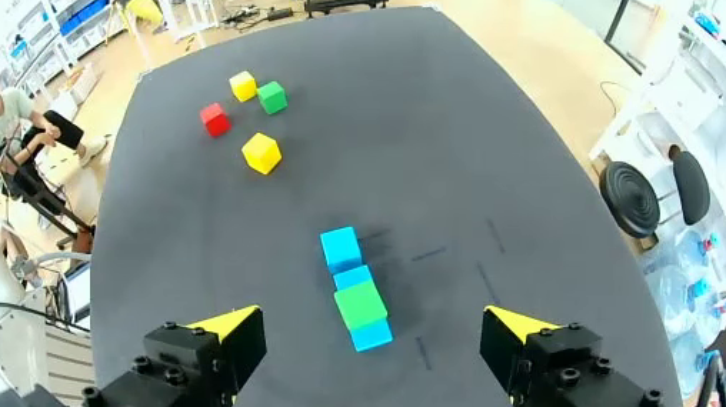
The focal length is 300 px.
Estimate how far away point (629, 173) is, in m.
0.854
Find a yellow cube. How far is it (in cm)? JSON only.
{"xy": [262, 152], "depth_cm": 30.9}
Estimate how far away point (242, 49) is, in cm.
47.4
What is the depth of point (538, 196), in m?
0.326
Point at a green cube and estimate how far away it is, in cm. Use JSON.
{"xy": [360, 304], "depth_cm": 20.4}
